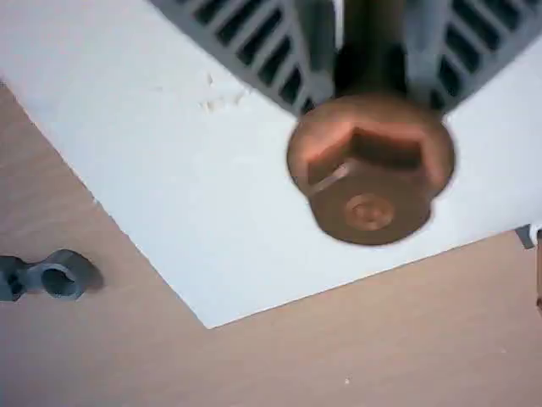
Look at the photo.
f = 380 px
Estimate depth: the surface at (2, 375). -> 286 millimetres, roughly.
